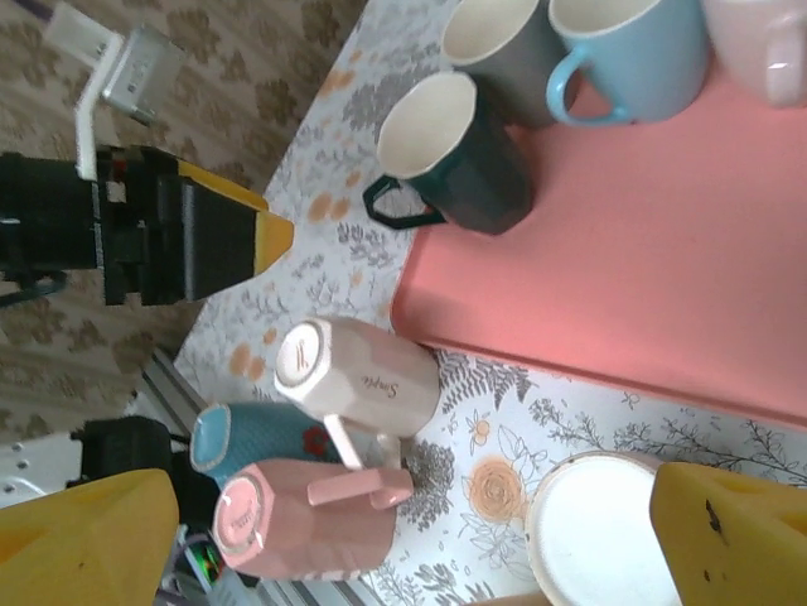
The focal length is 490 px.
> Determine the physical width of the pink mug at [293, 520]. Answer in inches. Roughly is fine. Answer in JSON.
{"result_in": 3}
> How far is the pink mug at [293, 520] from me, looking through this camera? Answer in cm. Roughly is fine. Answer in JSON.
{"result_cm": 31}
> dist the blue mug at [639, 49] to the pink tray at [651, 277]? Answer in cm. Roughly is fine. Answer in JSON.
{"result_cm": 14}
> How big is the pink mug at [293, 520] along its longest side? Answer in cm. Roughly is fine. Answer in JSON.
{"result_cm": 13}
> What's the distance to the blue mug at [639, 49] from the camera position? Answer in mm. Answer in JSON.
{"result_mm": 285}
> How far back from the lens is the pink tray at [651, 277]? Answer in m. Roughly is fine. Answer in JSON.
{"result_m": 0.31}
